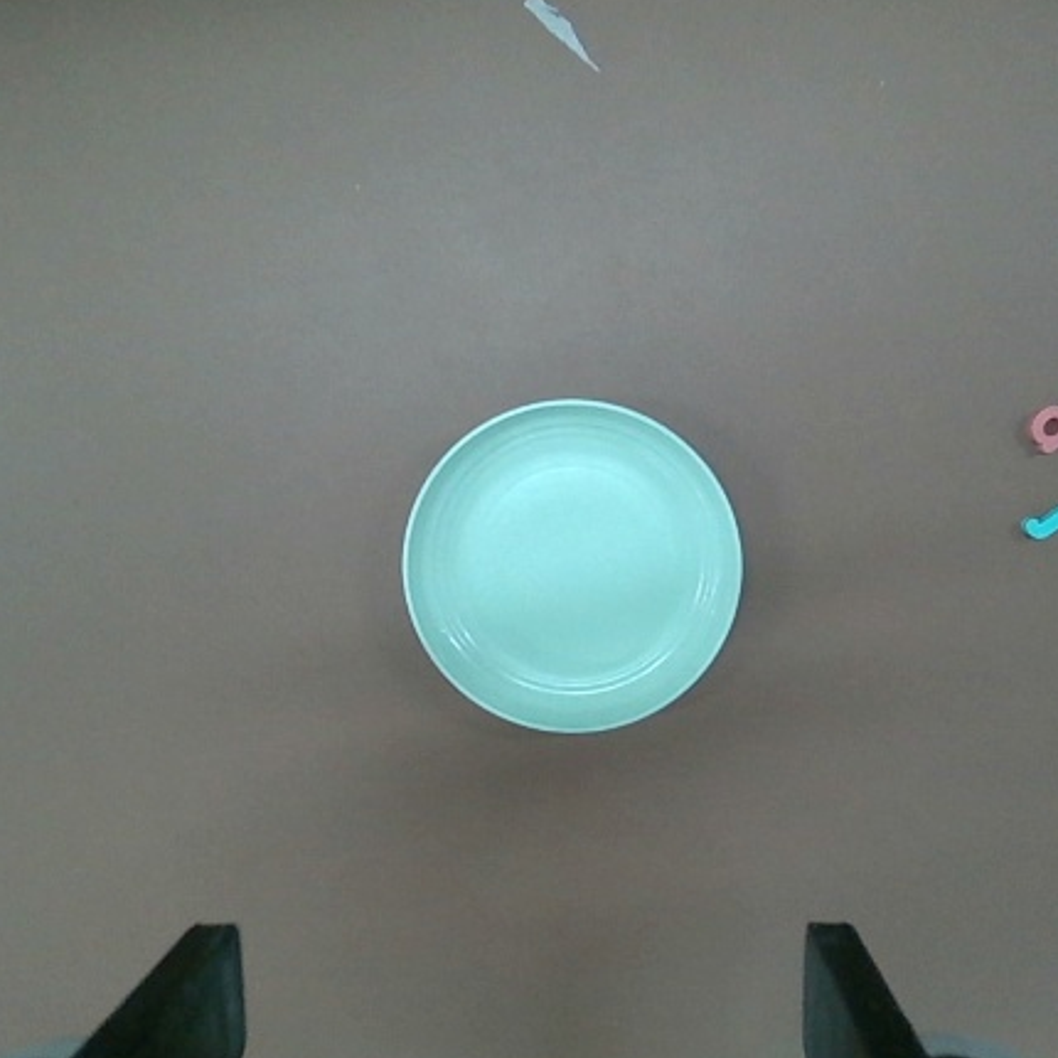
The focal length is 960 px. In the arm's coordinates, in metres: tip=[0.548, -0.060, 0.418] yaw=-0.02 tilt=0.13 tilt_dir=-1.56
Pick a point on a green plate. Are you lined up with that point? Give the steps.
Green plate: at (569, 542)
Where the gripper would land: (565, 539)
Gap right in the picture ≈ 0.002 m
Gap up in the picture ≈ -0.002 m
Picture right, in the arm's axes = (cos(yaw), sin(yaw)) = (cos(-0.02), sin(-0.02)) = (1.000, -0.020)
Picture up, in the arm's axes = (-sin(yaw), cos(yaw)) = (0.020, 1.000)
Move = gap right × picture right + gap up × picture up = 0.002 × (1.000, -0.020) + (-0.002) × (0.020, 1.000) = (0.002, -0.002) m
Target = tip + move = (0.548, -0.060) + (0.002, -0.002) = (0.550, -0.062) m
Distance to move = √(0.002² + (-0.002)²) = 0.003 m
Lined up (within 0.02 m)? 0.003 < 0.02, so yes
